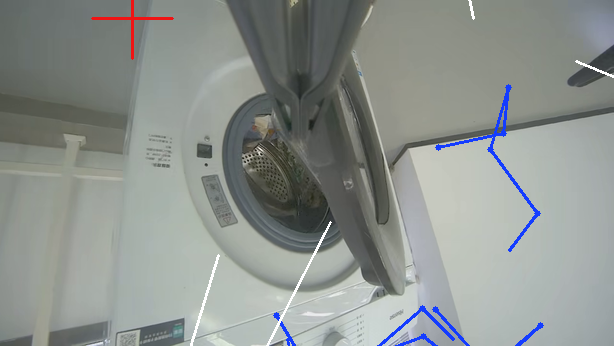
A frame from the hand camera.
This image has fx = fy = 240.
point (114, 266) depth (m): 0.24
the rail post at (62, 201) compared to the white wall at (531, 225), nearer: rail post
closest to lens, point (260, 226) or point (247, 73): point (260, 226)
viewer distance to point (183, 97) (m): 0.36
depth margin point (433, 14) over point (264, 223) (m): 0.38
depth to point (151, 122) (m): 0.31
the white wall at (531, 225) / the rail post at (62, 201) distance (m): 2.47
